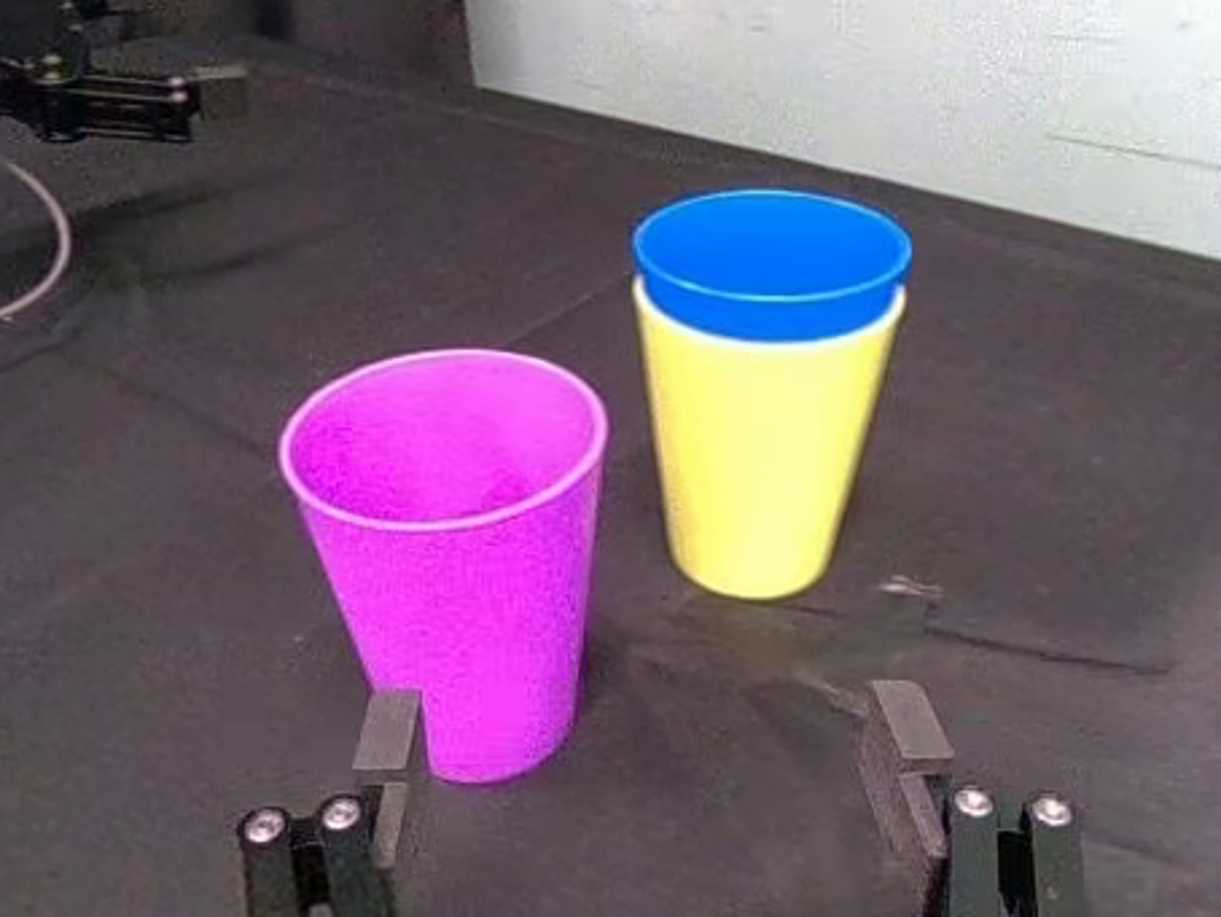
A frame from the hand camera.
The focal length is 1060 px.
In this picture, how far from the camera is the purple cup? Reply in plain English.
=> The distance between the lens and the purple cup is 0.251 meters.
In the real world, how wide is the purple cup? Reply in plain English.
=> The breadth of the purple cup is about 0.054 meters.
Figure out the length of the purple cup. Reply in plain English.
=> End to end, the purple cup spans about 0.093 meters.
